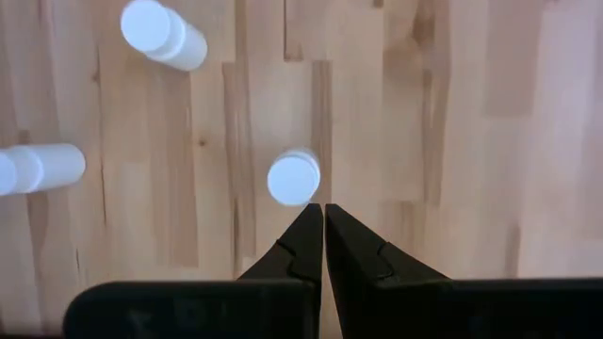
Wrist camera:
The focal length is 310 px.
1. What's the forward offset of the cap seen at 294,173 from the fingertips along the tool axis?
10.6 centimeters
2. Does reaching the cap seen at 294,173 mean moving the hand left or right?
left
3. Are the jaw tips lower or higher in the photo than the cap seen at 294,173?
lower
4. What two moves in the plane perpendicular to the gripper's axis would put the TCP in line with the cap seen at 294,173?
1.4 centimeters to the left, 2.4 centimeters down
